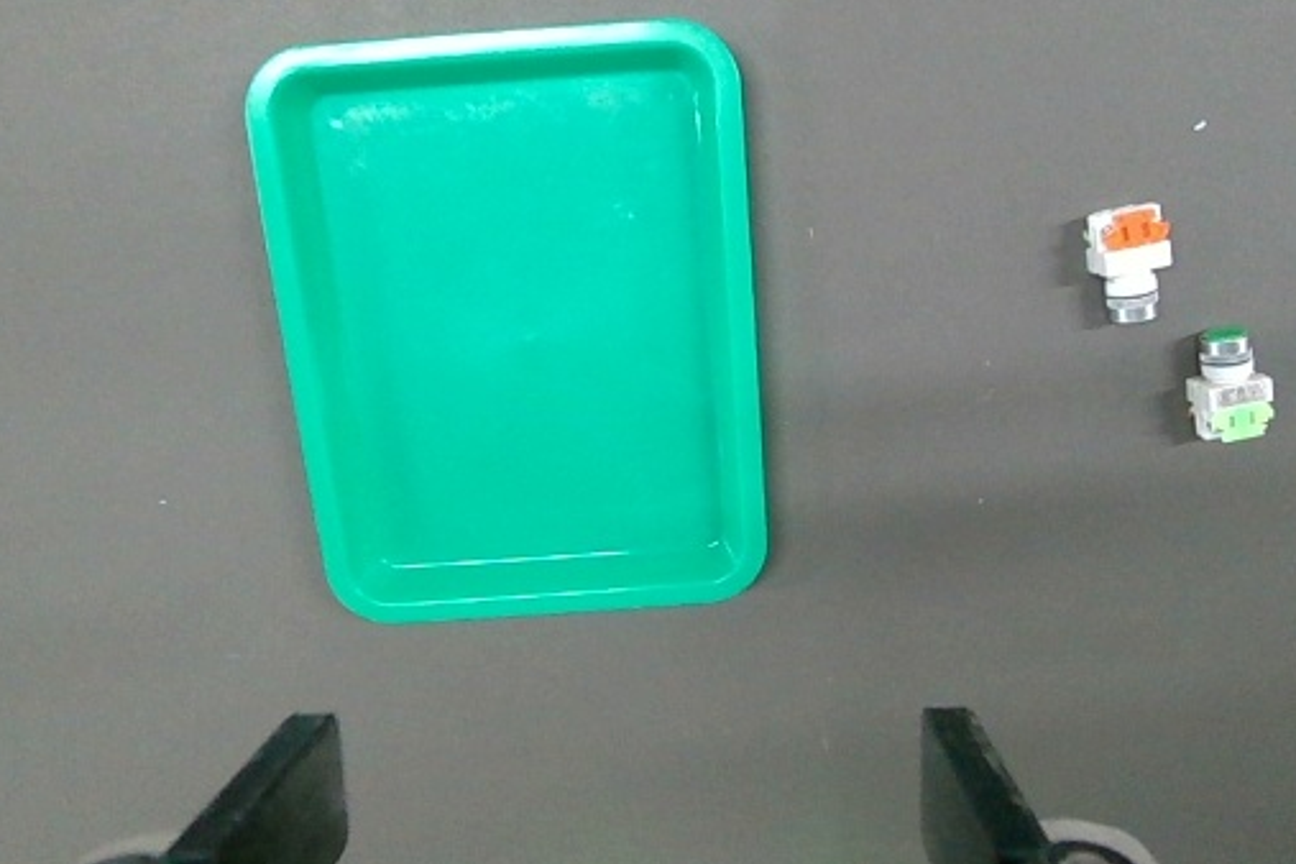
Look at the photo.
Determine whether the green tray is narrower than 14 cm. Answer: no
